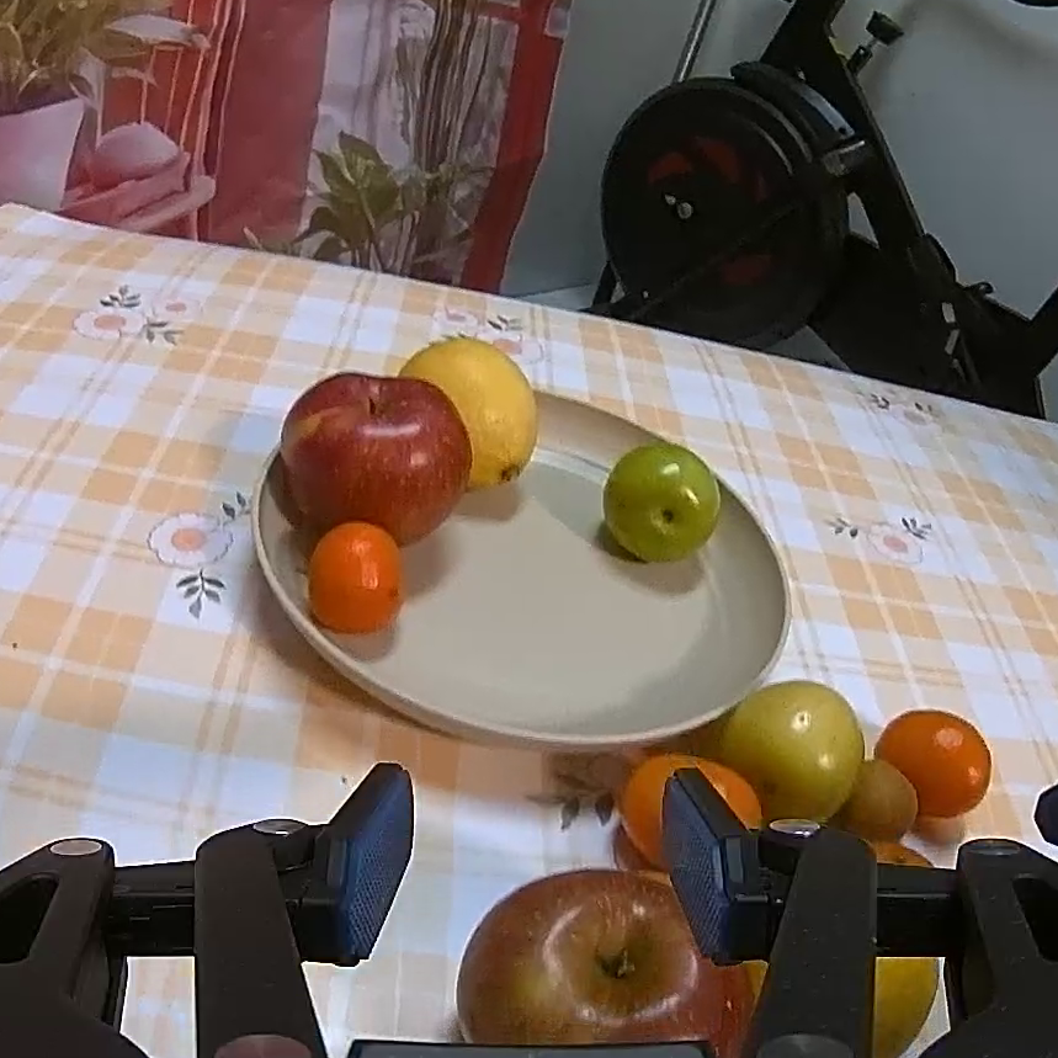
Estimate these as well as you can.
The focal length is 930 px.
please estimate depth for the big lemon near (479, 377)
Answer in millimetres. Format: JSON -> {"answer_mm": 345}
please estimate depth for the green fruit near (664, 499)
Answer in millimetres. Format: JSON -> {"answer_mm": 341}
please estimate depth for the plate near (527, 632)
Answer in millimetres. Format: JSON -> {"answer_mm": 321}
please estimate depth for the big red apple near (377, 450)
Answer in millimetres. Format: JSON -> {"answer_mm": 291}
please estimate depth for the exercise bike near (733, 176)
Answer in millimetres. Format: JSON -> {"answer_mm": 1350}
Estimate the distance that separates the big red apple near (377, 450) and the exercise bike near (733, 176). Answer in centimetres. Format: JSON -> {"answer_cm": 126.6}
